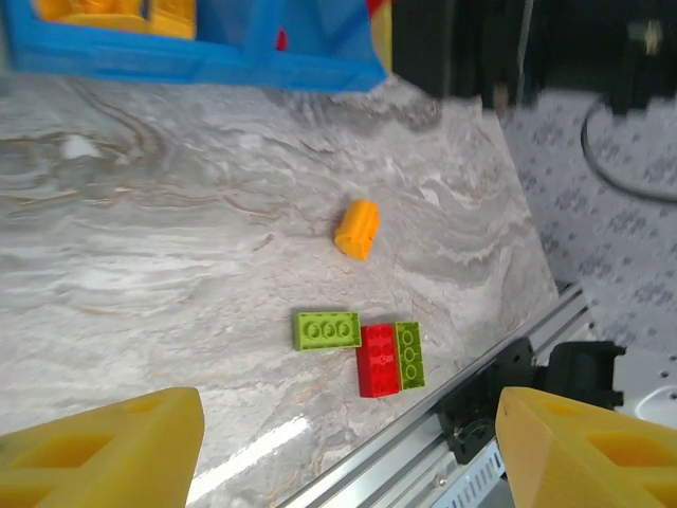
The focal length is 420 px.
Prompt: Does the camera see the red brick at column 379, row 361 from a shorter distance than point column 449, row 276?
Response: yes

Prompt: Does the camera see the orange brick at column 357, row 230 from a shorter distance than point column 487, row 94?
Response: no

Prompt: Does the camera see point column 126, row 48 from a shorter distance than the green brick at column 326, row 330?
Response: yes

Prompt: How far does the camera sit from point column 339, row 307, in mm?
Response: That's 386 millimeters.

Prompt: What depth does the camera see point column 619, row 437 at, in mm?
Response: About 69 millimeters from the camera.

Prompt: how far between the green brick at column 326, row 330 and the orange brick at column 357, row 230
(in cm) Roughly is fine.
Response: Roughly 9 centimeters in a straight line.

